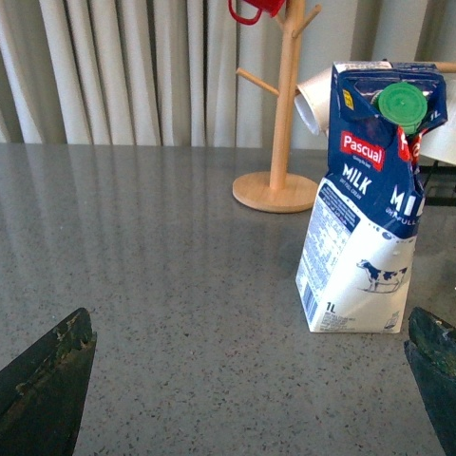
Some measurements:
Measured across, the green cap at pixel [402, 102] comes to 3cm.
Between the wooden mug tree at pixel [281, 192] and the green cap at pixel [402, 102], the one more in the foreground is the green cap.
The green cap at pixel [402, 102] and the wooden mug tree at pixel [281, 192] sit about 31cm from each other.
